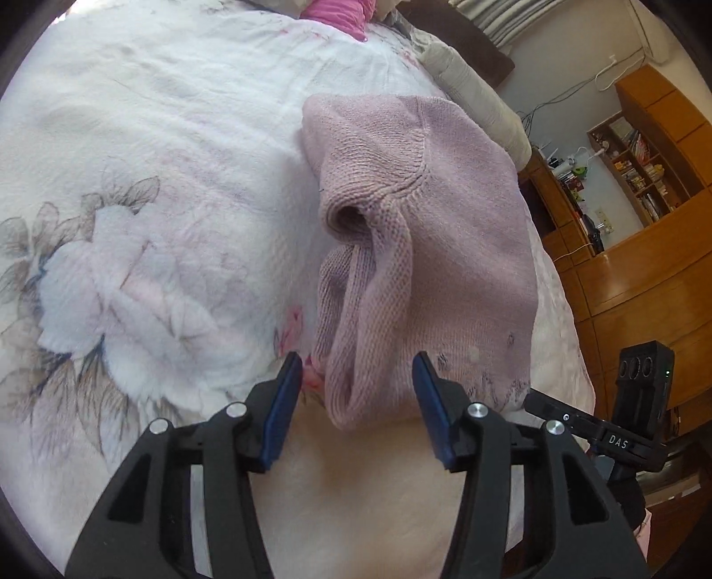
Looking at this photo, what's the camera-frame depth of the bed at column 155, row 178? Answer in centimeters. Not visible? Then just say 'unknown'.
around 12.6 cm
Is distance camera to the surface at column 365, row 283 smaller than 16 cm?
yes
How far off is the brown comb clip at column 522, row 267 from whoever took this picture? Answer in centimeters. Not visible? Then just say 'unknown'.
unknown
